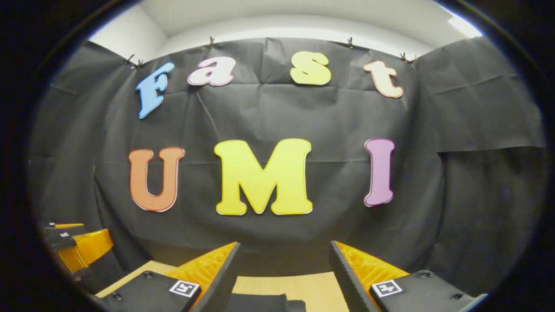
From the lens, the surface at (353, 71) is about 0.730 metres away.
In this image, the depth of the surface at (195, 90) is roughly 0.626 metres.
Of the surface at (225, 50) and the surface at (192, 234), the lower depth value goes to the surface at (192, 234).
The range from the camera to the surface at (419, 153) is 0.636 metres.
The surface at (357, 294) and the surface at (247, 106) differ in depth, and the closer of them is the surface at (357, 294).
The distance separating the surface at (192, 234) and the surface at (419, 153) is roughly 1.080 metres.
